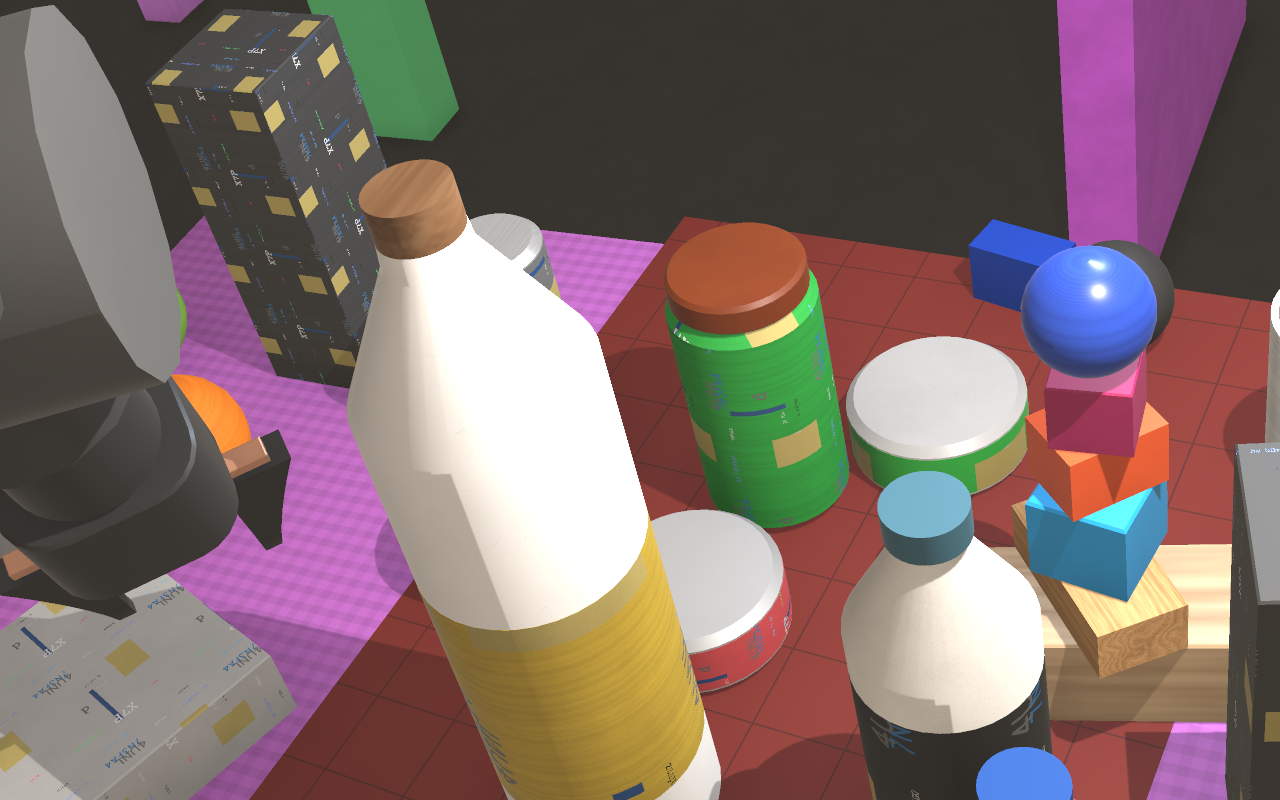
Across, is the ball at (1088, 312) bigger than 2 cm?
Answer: yep
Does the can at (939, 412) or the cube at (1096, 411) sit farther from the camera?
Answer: can
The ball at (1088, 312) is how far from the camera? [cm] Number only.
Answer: 58.4
